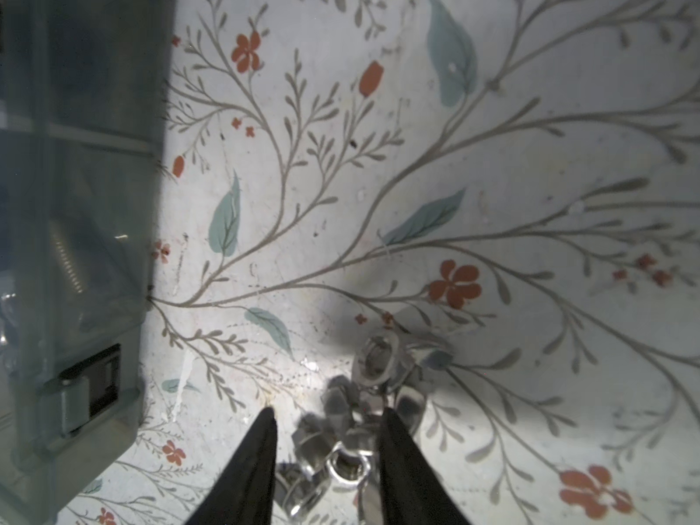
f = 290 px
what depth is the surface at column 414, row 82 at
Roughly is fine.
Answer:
Depth: 9 centimeters.
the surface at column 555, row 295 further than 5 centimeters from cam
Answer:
yes
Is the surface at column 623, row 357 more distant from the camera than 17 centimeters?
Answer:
no
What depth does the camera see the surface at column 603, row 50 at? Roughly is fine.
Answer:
8 centimeters.
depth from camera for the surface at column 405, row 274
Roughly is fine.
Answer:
The surface at column 405, row 274 sits about 10 centimeters away.
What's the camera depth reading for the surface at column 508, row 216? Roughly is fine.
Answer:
9 centimeters from the camera.
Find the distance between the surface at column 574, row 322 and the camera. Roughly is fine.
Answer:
The surface at column 574, row 322 sits about 9 centimeters away.
